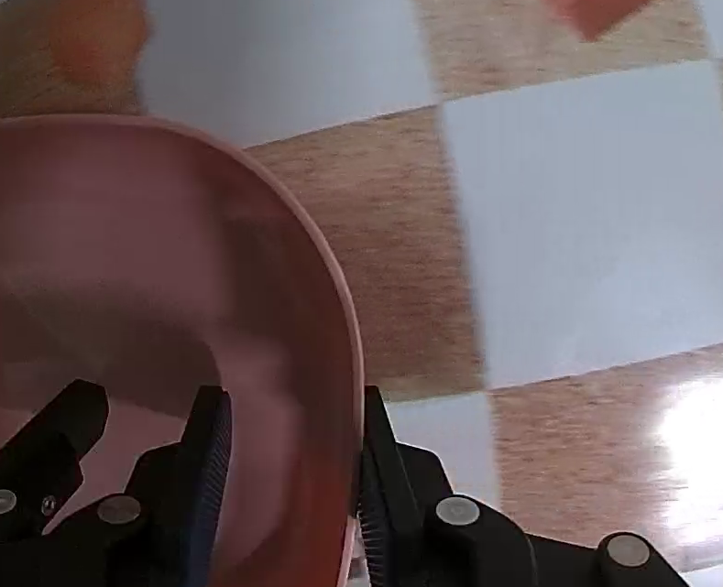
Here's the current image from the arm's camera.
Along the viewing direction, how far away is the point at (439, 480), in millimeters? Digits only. 95
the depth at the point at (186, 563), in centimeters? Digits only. 7.1
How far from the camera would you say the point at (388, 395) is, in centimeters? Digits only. 14.5
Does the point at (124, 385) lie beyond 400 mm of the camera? Nope.
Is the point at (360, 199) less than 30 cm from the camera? Yep.
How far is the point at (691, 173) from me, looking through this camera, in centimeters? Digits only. 12.3
